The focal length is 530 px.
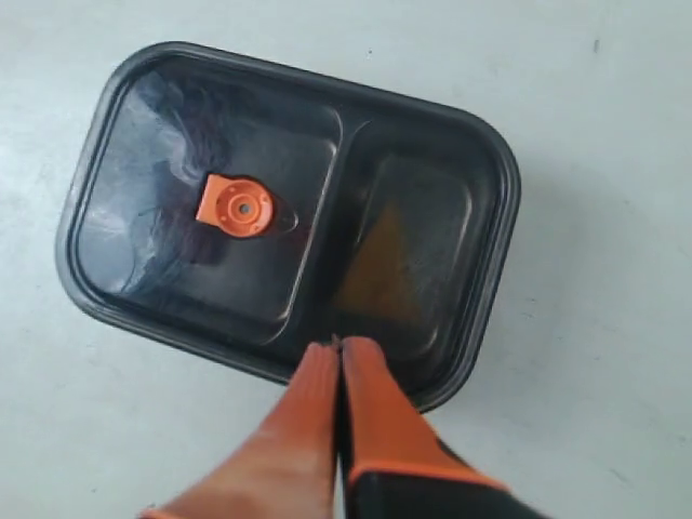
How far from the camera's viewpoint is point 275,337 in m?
0.258

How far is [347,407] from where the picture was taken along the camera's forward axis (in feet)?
0.310

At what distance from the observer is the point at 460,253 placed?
255mm

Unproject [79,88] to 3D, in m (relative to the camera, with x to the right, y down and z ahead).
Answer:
(-0.179, -0.101, 0.364)

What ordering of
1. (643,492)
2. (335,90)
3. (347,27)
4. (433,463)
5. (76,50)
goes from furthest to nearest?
(76,50) > (347,27) > (643,492) > (335,90) > (433,463)

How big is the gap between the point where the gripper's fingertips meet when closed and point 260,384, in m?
0.220

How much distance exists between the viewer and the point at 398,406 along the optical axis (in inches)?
3.45

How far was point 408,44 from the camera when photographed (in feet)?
1.090

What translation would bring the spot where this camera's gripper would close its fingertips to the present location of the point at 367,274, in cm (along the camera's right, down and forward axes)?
(1.2, -1.4, 14.2)

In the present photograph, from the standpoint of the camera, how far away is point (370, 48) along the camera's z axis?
33.6 cm

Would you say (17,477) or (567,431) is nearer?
(567,431)

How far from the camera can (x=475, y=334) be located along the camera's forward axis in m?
0.247

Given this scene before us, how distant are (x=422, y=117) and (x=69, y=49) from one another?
0.854ft

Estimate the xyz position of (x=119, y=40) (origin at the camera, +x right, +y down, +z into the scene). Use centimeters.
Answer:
(-15.2, -13.3, 36.3)

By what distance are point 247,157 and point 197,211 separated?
1.46 inches

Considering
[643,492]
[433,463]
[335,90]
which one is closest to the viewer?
[433,463]

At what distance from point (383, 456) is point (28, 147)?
1.239 ft

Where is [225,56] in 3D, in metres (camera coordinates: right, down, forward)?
(-0.061, -0.093, 0.276)

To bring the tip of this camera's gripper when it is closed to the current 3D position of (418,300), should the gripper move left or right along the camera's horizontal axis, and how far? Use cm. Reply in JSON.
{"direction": "right", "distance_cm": 3.7}

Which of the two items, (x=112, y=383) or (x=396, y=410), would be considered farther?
(x=112, y=383)

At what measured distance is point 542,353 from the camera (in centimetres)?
30.3

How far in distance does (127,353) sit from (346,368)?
0.281 m

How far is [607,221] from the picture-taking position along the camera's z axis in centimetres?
30.5

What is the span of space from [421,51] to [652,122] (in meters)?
0.139

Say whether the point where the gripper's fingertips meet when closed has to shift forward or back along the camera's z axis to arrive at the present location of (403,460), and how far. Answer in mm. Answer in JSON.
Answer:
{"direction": "back", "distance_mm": 48}

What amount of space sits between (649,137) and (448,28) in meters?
0.133

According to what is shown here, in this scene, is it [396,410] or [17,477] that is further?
[17,477]
